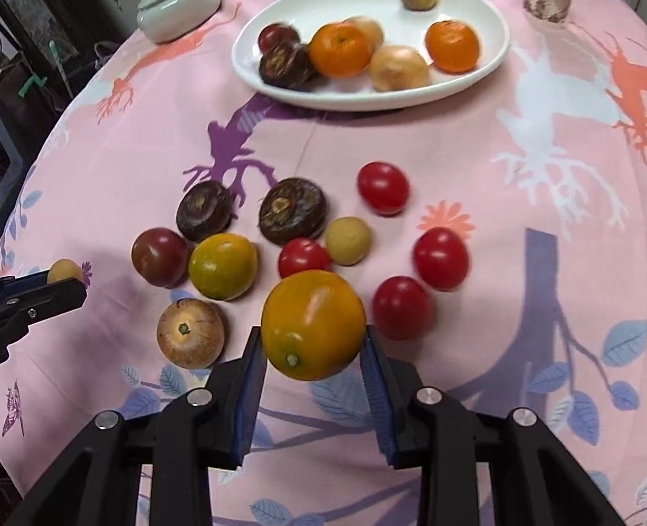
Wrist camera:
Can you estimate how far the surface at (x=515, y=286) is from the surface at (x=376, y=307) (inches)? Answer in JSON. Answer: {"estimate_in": 3.3}
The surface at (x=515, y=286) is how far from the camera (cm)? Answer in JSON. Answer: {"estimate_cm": 16.0}
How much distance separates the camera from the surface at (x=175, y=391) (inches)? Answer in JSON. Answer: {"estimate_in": 7.1}
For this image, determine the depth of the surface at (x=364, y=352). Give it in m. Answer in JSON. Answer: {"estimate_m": 0.112}
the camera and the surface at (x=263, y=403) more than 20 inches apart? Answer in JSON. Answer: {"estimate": false}
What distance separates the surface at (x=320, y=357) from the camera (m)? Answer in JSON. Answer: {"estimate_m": 0.102}
